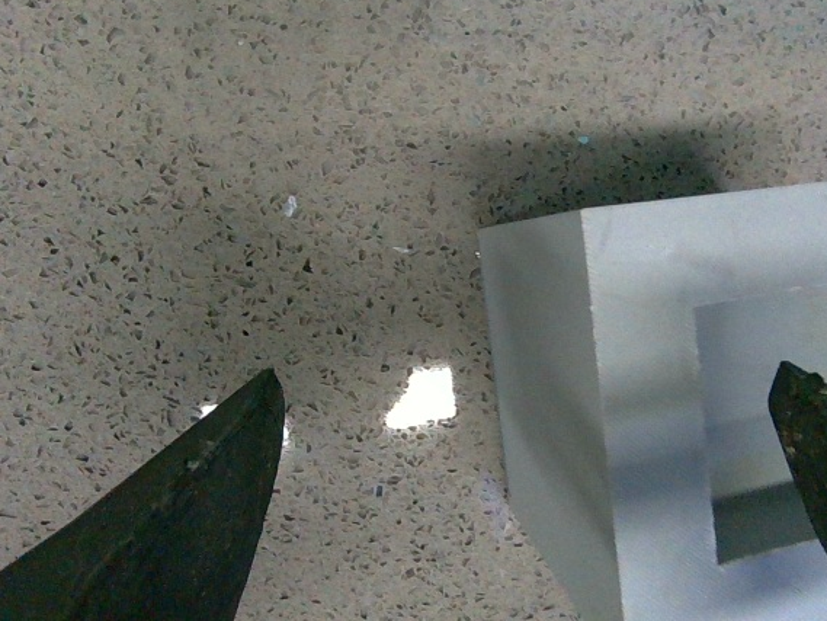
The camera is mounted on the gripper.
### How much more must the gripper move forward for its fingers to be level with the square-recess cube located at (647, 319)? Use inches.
0.3 inches

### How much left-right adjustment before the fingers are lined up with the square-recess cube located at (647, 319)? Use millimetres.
22 millimetres to the right

